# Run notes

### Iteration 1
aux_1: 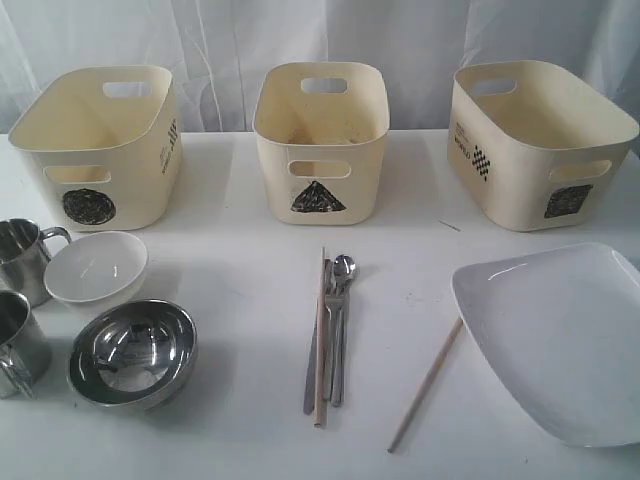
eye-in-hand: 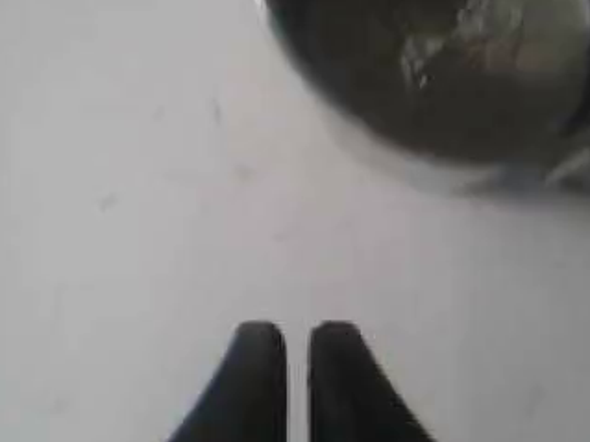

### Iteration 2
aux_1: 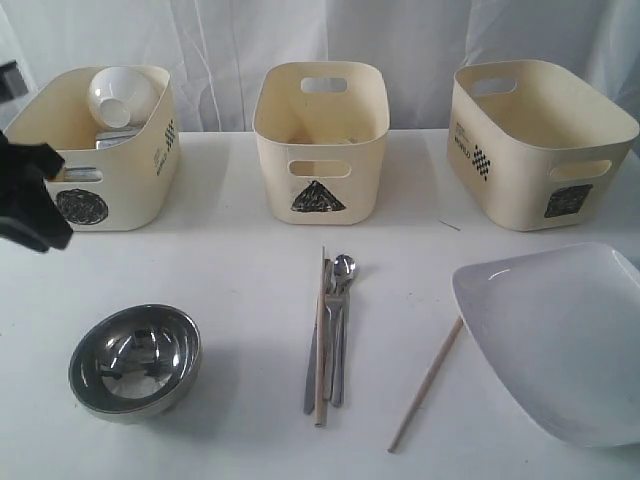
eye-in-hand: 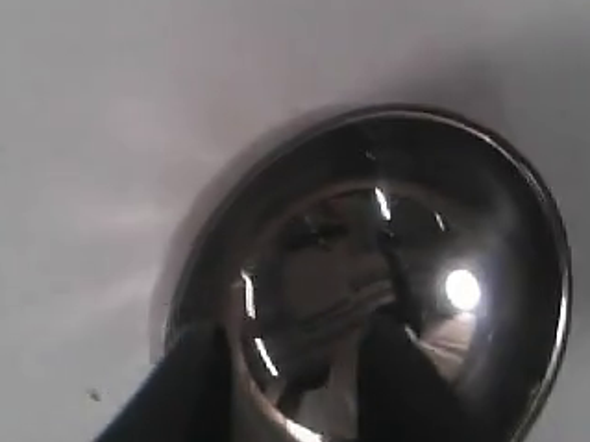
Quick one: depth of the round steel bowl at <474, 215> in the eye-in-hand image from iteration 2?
Looks like 278 millimetres.
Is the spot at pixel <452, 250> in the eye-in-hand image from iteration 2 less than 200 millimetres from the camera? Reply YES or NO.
NO
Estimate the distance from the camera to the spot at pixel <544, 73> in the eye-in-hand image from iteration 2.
Approximately 325 millimetres.
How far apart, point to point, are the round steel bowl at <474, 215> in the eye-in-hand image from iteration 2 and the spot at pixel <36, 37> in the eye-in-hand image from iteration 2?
My estimate is 140 millimetres.
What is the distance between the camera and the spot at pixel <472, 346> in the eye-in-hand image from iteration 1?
I'd say 223 millimetres.
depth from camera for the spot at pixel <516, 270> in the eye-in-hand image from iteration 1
About 224 millimetres.
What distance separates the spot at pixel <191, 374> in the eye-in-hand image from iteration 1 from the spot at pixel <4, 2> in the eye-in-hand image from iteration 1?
About 111 millimetres apart.
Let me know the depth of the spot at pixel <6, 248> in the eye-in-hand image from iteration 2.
Somewhere near 265 millimetres.
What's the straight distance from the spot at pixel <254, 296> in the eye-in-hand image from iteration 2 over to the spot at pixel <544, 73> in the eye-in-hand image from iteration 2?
Approximately 139 millimetres.
